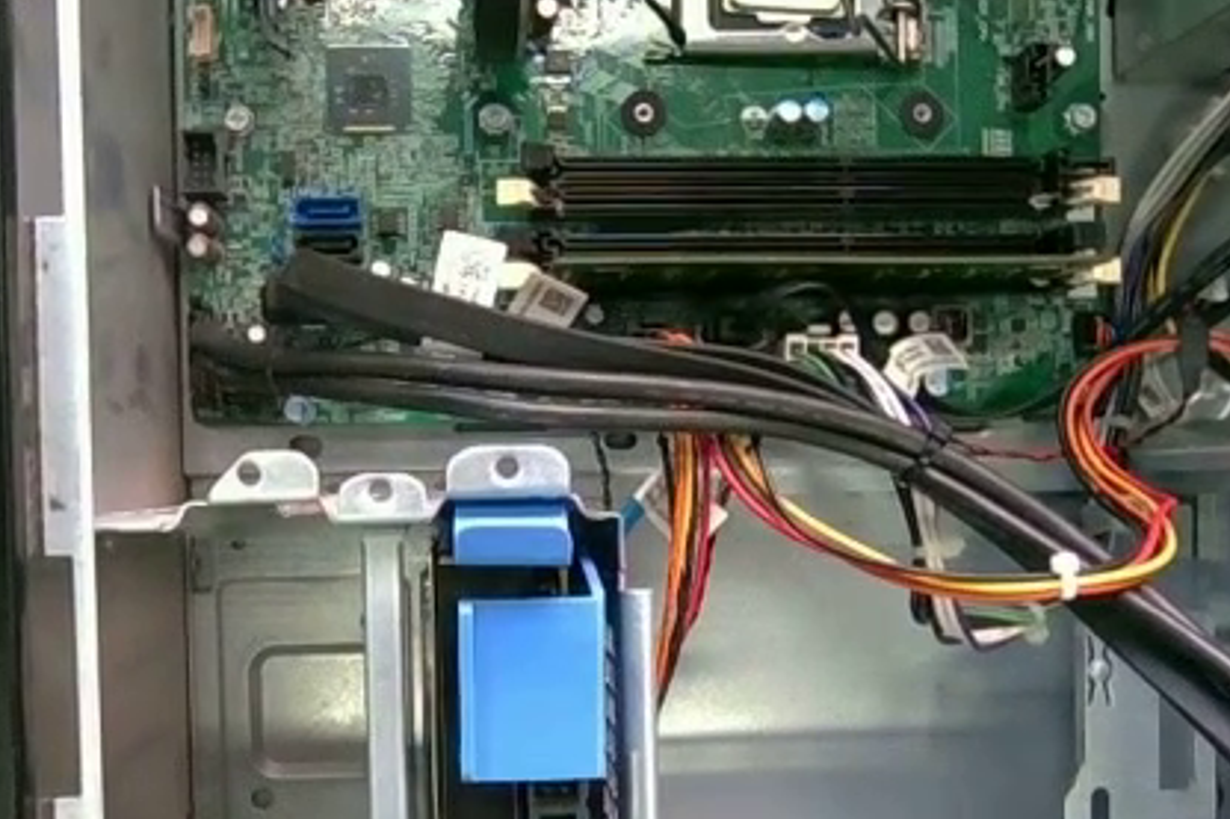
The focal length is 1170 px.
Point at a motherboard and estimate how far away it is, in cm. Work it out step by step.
Location: (628, 57)
Edge pixels: (178, 93), (1098, 93)
Size in the image = 1098 - 178 = 920 px
True size: about 24.4 cm
Distance = focal length * true size / size in the image = 1170 * 24.4 / 920 = 31.0 cm
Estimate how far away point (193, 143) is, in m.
0.296
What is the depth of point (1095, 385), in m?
0.288
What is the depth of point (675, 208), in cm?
29.6
